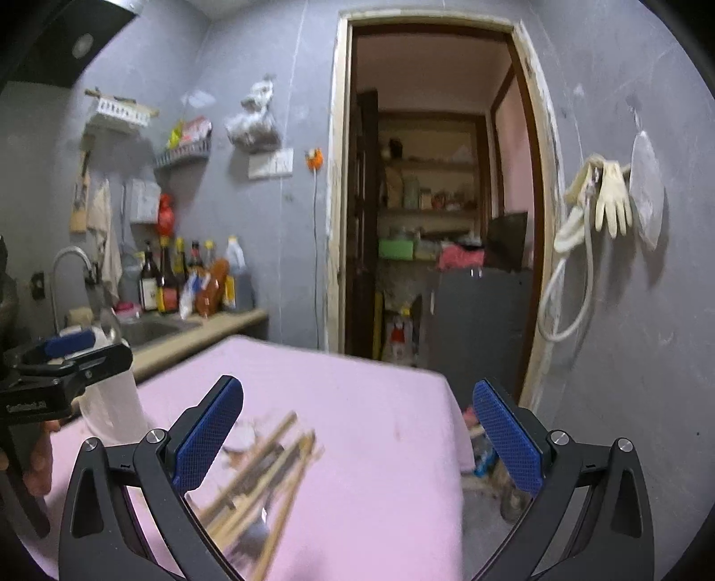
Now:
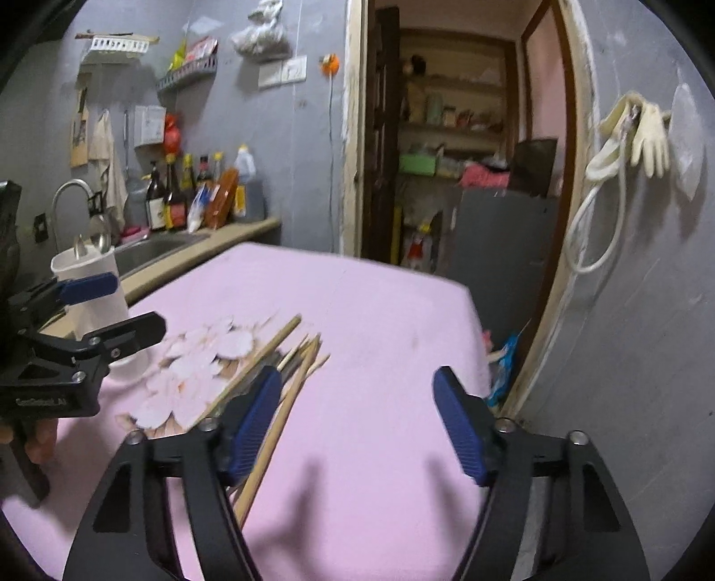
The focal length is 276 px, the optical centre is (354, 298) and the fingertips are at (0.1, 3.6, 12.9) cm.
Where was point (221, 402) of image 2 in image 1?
[233, 488]
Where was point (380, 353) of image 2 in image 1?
[368, 445]
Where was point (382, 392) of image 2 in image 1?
[373, 479]
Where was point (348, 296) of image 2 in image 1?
[337, 393]
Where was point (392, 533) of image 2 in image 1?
out of view
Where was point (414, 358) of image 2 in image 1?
[400, 447]
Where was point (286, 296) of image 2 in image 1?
[281, 394]
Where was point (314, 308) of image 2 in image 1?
[307, 406]
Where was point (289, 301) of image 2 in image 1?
[284, 400]
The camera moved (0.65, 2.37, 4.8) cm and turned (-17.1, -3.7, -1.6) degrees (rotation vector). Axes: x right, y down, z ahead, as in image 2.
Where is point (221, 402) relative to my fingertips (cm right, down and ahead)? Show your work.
In image 1: (233, 488)
Lens distortion: too large to triangulate
Depth: about 20.8 cm
Right of the camera: about -11.6 cm
Down from the camera: about 9.1 cm
From the fingertips = (right, down, depth) - fingertips = (-11.6, 9.1, 20.8) - (0.1, 3.6, 12.9) = (-11.7, 5.5, 7.9) cm
Would the fingertips close on that exact spot? no
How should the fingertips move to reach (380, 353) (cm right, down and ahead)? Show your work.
In image 1: (368, 445)
Lens distortion: too large to triangulate
Depth: about 27.5 cm
Right of the camera = (x - centre x) * depth / focal length = (380 - 354) * 27.5 / 276 = 2.6 cm
Down from the camera = (y - centre y) * depth / focal length = (353 - 298) * 27.5 / 276 = 5.5 cm
From the fingertips = (right, down, depth) - fingertips = (2.6, 5.5, 27.5) - (0.1, 3.6, 12.9) = (2.5, 1.9, 14.6) cm
Would the fingertips close on that exact spot? no
